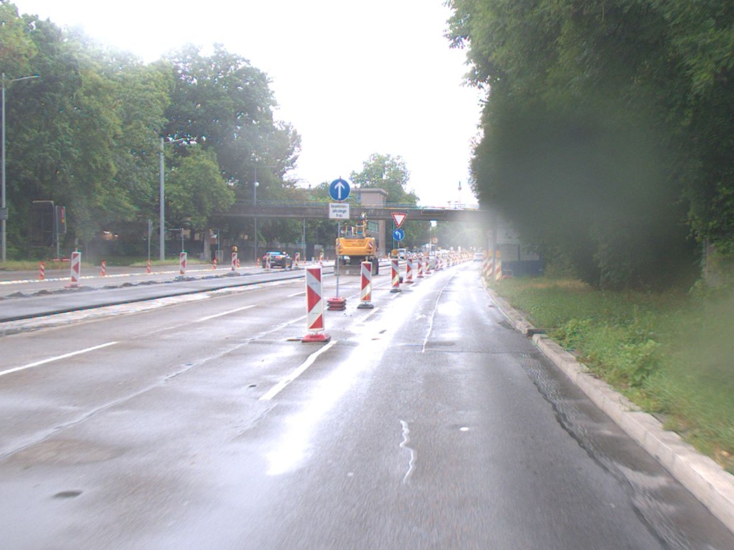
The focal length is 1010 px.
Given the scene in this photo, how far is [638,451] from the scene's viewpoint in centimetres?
774

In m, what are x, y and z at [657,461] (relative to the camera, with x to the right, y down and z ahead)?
(2.16, 1.33, 7.41)

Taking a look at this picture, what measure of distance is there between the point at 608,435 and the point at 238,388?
464cm

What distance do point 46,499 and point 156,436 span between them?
4185mm

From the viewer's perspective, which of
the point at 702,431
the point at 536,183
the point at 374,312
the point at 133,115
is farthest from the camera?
the point at 133,115

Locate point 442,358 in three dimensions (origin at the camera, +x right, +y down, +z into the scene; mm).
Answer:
(1112, 1161, 14746)

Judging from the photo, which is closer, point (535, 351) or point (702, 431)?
point (702, 431)

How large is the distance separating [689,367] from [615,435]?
2.57 meters

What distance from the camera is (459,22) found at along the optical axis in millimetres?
20313

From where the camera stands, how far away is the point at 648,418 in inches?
341

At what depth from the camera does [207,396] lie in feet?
36.1

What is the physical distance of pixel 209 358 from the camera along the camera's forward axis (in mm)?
14710

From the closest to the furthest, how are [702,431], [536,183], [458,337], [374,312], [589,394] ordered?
[702,431] → [589,394] → [458,337] → [374,312] → [536,183]

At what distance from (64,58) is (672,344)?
5358cm

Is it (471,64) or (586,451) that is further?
(471,64)

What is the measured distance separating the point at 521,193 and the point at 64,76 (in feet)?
127

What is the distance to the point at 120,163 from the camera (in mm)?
77961

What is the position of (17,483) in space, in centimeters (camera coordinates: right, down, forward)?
(-151, 86, 457)

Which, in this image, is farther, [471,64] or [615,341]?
[471,64]

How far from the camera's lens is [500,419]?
9.31 meters

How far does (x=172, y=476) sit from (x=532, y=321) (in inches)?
562

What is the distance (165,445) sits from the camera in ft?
26.9

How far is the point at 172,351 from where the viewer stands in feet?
50.7
